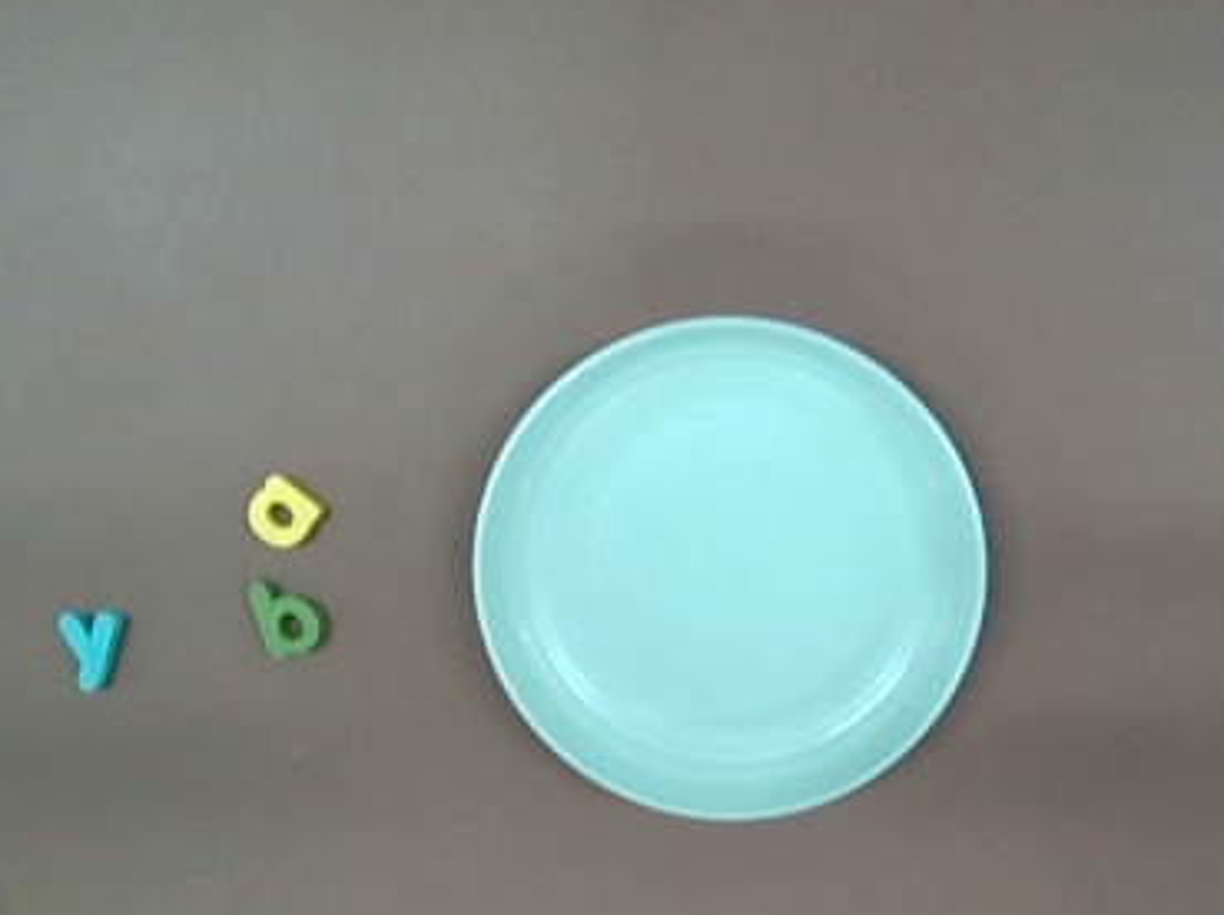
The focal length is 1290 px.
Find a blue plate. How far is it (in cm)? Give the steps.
Location: (728, 532)
Edge pixels: (476, 568), (983, 568)
Size in the image = 983 - 476 = 507 px
Actual size ≈ 19.8 cm
Depth = focal length * actual size / size in the image = 1290 * 19.8 / 507 = 50.4 cm
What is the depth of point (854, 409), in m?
0.498
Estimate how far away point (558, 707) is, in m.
0.521
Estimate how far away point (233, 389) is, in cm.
51.1
